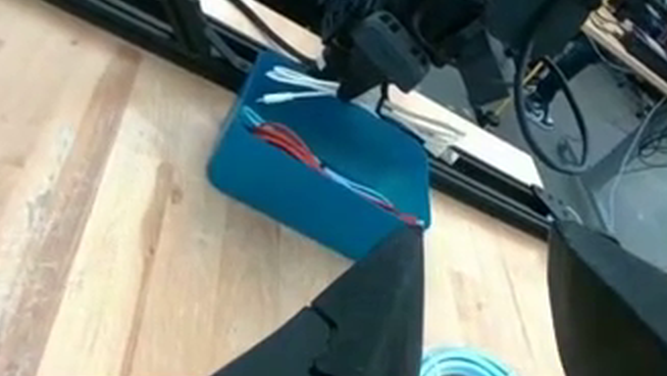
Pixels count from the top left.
Is the gripper going to be short of the bin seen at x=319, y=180 even after moving 90 cm in the direction it points? Return a boolean. False
How far is the bin laterally from where the fingertips are, in cm? Digits only. Positive means right. -9.0
